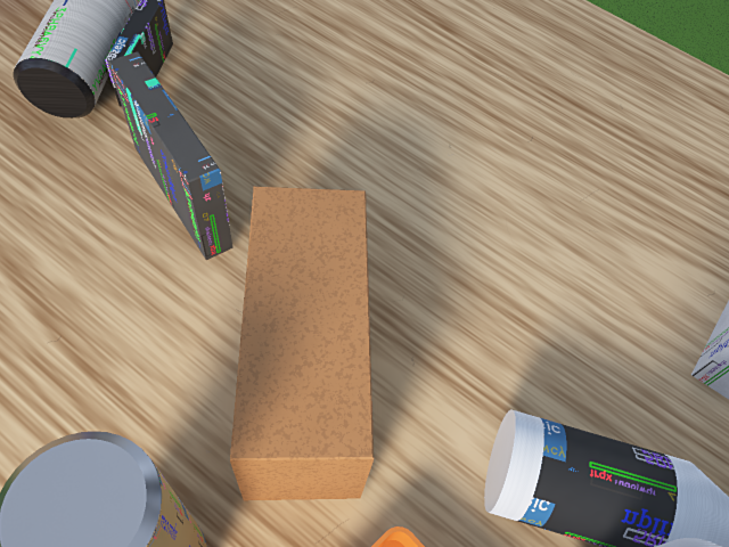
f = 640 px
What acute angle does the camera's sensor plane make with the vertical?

58 degrees

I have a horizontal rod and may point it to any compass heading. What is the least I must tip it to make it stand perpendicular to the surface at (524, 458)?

79 degrees

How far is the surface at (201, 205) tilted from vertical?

0 degrees

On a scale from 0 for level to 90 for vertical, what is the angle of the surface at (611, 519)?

46 degrees

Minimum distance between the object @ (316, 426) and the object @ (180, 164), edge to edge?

2 centimetres

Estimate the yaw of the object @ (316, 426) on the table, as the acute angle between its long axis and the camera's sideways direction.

89 degrees

